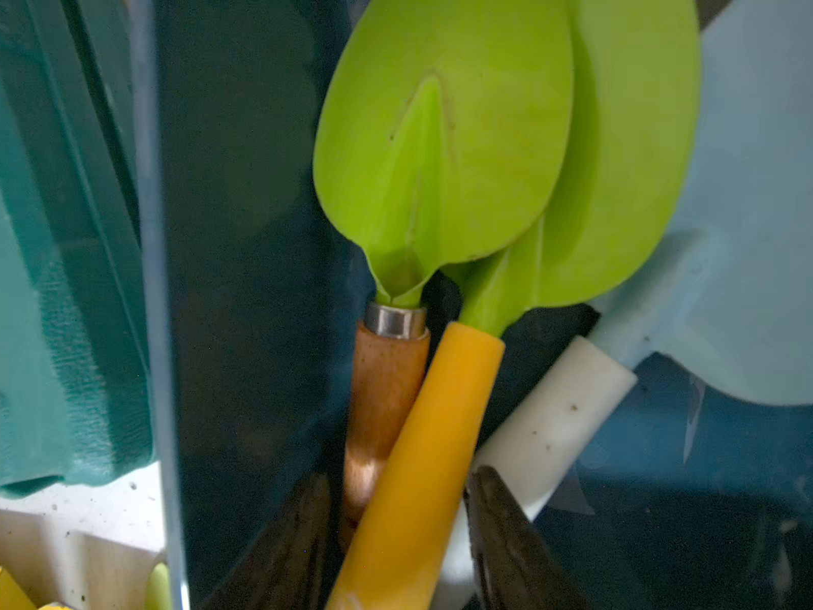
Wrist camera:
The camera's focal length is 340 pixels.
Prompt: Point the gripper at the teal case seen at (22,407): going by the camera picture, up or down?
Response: up

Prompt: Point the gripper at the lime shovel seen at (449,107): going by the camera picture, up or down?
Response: up

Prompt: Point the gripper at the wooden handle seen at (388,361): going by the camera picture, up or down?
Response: up

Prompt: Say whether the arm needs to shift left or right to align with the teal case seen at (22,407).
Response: left

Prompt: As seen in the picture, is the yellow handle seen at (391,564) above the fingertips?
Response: no

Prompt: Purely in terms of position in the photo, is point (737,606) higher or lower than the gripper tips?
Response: lower

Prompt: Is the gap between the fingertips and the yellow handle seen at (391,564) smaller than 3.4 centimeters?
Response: yes

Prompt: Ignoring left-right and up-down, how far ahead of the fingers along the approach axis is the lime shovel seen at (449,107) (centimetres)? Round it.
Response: 4

